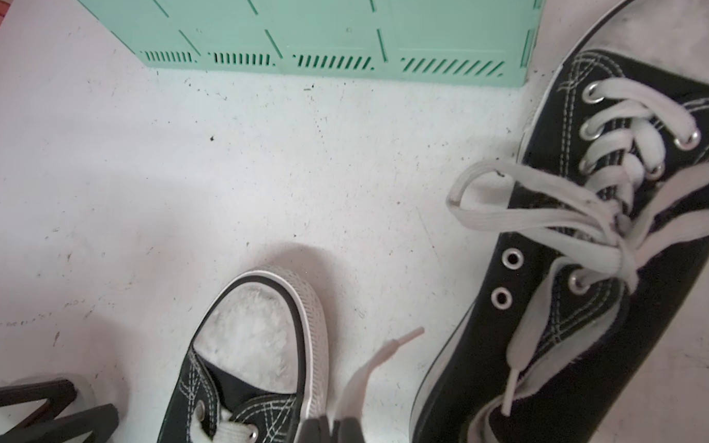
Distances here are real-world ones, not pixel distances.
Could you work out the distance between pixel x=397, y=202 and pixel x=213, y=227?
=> 13.5 cm
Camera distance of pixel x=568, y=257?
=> 14.2 cm
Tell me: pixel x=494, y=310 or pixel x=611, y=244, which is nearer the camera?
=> Pixel x=611, y=244
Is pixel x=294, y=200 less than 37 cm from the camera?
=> Yep
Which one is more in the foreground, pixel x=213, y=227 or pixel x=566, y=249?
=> Pixel x=566, y=249
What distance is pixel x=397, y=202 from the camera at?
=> 21.9 cm
